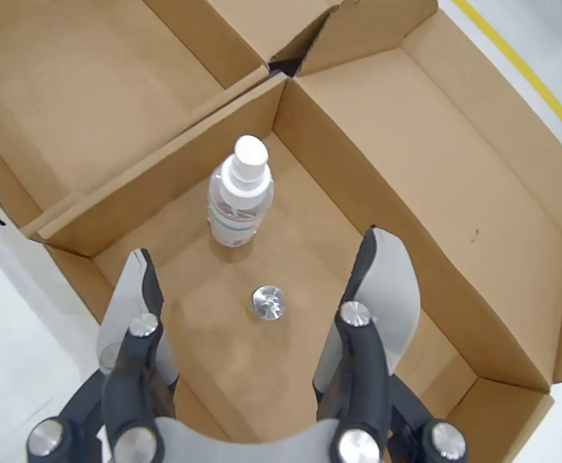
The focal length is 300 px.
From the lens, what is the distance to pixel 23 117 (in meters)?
0.246

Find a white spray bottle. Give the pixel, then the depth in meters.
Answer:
[241,191], 0.152 meters

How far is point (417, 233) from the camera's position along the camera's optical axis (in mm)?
236

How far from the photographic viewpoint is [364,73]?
28.7 centimetres

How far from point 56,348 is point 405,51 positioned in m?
0.463

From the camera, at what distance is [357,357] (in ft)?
0.252

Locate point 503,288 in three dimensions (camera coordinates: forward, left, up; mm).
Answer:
(240, -175, -45)

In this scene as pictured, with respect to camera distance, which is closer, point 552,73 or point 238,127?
point 238,127

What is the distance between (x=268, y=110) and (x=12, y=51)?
0.834ft

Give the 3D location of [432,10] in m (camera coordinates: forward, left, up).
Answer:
(0.341, -0.168, 0.247)

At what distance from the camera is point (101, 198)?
7.29 inches

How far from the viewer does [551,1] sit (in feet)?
5.417

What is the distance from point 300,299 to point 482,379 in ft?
0.621

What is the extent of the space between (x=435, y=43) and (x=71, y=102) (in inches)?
15.41

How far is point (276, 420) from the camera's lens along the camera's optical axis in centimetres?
23.3

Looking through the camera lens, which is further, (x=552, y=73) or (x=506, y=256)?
(x=552, y=73)

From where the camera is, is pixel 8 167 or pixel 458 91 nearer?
pixel 8 167

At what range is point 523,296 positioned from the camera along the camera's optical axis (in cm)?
25.0
